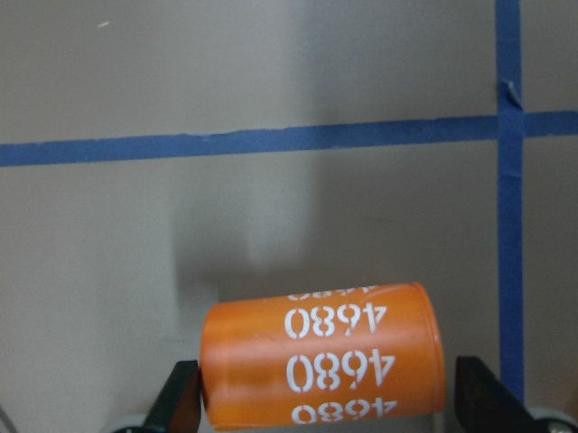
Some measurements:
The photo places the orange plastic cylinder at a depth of 0.133 m.
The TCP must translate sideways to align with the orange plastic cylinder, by 0.007 m right.
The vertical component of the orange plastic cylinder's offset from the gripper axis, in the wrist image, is 0.017 m up.
